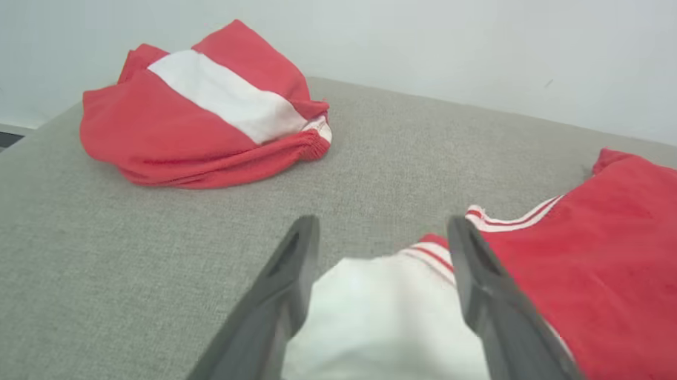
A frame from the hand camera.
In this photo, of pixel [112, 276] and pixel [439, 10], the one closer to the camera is pixel [112, 276].
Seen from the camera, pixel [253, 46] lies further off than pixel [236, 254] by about 77 mm.
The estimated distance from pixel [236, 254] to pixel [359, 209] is 87 mm.
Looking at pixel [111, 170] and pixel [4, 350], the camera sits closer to pixel [4, 350].
